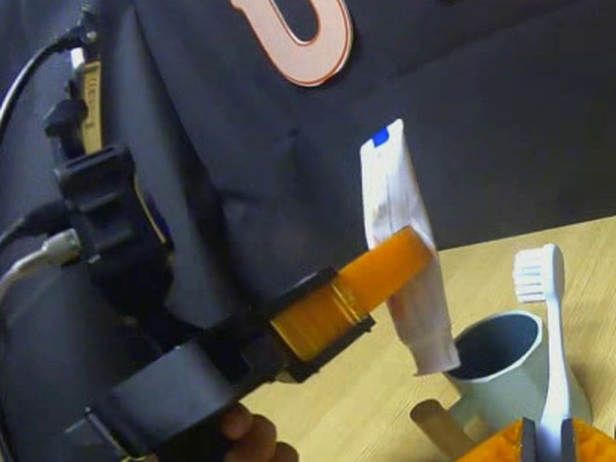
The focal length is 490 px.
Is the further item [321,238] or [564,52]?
[321,238]

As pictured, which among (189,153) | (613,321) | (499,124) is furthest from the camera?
(189,153)

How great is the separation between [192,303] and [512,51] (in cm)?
95.9

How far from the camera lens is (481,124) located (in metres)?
0.60

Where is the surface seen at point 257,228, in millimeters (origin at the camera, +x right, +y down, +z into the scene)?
(-132, -8, 1221)

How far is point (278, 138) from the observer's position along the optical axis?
3.145ft

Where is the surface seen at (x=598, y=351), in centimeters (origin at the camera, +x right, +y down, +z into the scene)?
(23.4, 12.0, 33.5)

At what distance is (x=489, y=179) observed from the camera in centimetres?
65.1

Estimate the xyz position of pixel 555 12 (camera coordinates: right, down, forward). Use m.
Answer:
(0.243, -0.276, 0.420)

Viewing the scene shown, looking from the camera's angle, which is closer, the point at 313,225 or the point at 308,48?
the point at 308,48

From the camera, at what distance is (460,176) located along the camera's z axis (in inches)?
27.11

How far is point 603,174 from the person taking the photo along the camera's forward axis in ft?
1.66

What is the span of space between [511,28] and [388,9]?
18.8 cm

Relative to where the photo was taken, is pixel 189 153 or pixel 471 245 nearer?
pixel 471 245

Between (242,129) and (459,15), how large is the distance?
2.008 feet

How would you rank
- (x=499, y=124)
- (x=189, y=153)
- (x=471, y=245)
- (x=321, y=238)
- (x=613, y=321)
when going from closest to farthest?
(x=613, y=321), (x=499, y=124), (x=471, y=245), (x=321, y=238), (x=189, y=153)

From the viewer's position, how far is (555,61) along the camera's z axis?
45.9 cm

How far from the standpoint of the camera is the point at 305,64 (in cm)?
78.3

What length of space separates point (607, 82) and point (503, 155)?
199mm

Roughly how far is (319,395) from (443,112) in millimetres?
466

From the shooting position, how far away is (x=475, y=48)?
528 mm

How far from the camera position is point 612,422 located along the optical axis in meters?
0.26

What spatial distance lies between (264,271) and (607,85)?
38.90 inches
